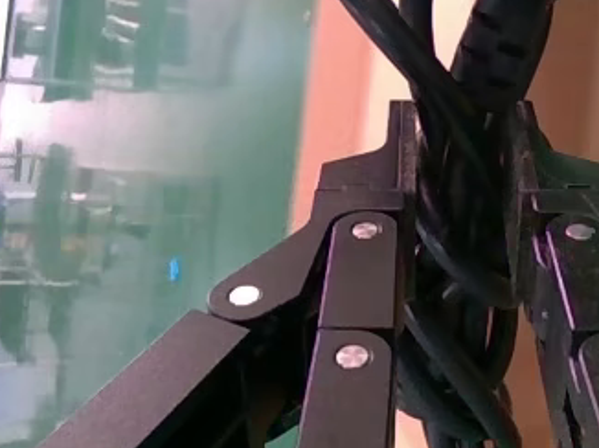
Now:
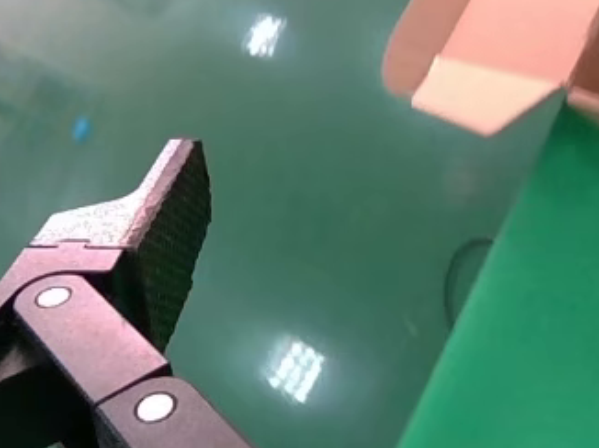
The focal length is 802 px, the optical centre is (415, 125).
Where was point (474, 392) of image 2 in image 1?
out of view
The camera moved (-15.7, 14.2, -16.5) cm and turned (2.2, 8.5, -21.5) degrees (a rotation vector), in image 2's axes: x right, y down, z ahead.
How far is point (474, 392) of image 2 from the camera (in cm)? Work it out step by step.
Same point in image 1: out of view, so can't triangulate
Depth by eye: about 47.4 cm
